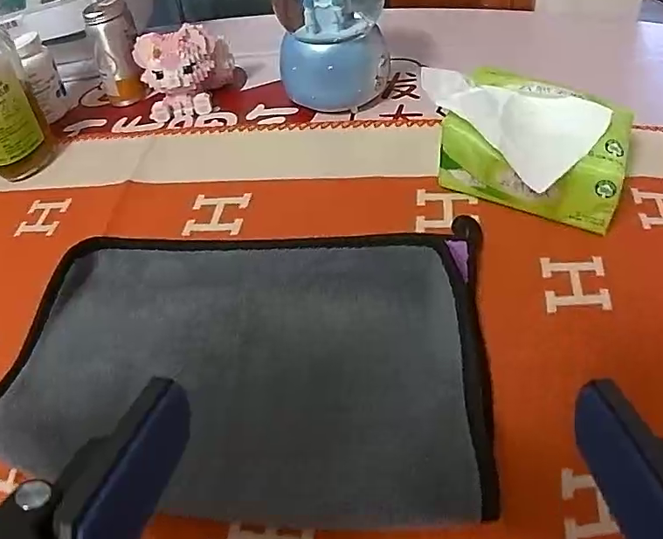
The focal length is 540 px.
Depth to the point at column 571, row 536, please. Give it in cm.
Approx. 23.3 centimeters
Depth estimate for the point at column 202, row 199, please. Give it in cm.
Approx. 42.4 centimeters
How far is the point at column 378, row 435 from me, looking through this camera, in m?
Approx. 0.271 meters
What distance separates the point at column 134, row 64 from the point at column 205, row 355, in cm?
Approx. 35.4 centimeters
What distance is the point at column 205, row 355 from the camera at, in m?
Approx. 0.320 meters
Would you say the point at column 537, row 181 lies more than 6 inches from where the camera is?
Yep
